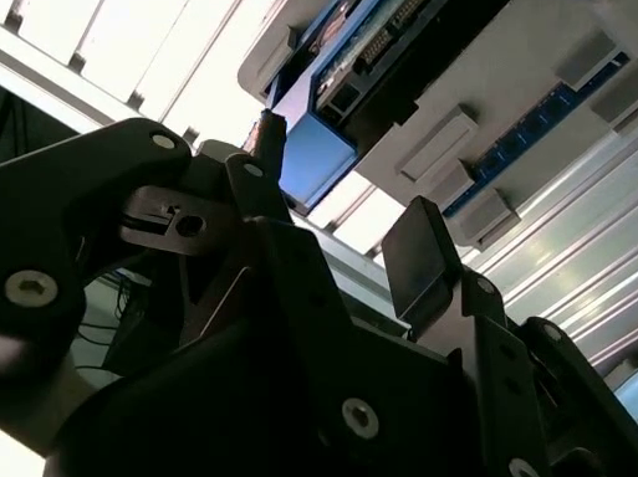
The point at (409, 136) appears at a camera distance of 0.312 m.
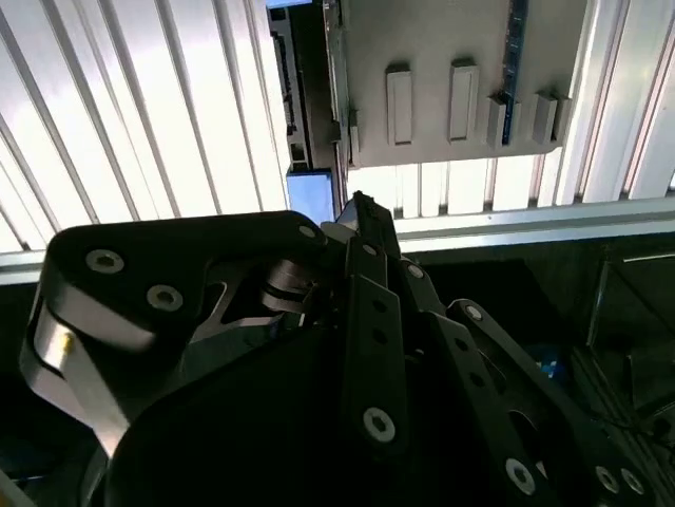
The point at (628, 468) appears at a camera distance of 0.088 m.
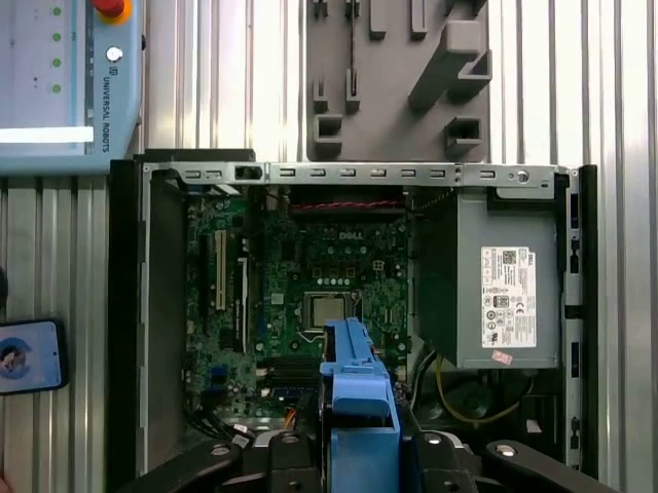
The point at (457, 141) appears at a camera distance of 0.428 m.
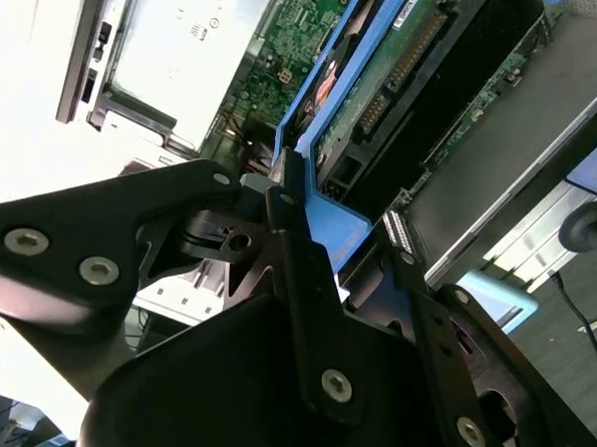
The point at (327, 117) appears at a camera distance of 0.156 m.
